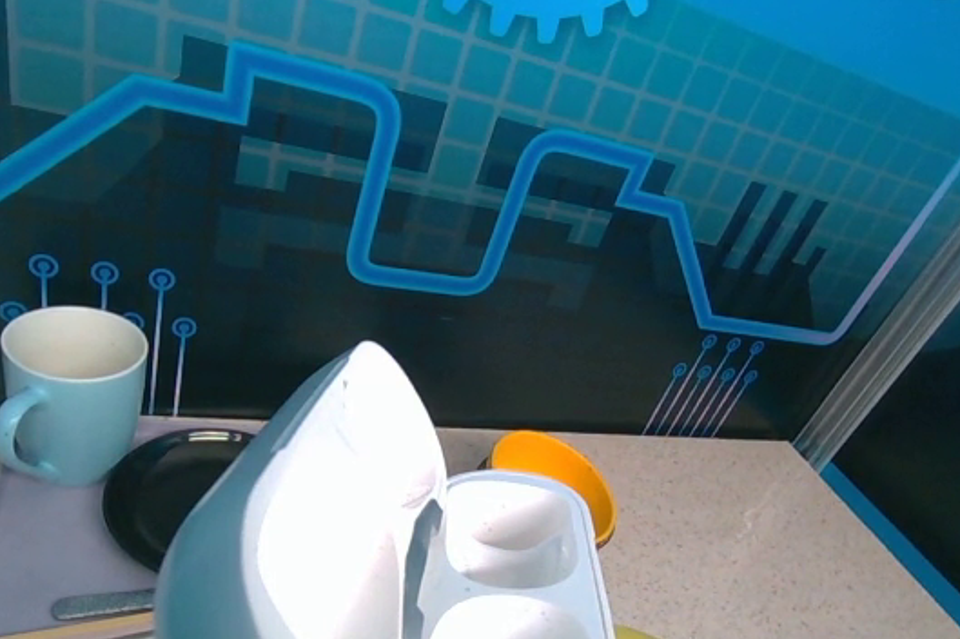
**Question:** Please estimate how far the grey tray at 44,549 lies from the white plastic charging case at 360,605. Use a full sentence.
**Answer:** The 3D distance between the grey tray at 44,549 and the white plastic charging case at 360,605 comes to 0.470 m.

**Question:** Measure the mug for me, longest side. Use a full sentence.
**Answer:** Measured along its longest side, the mug is about 0.119 m.

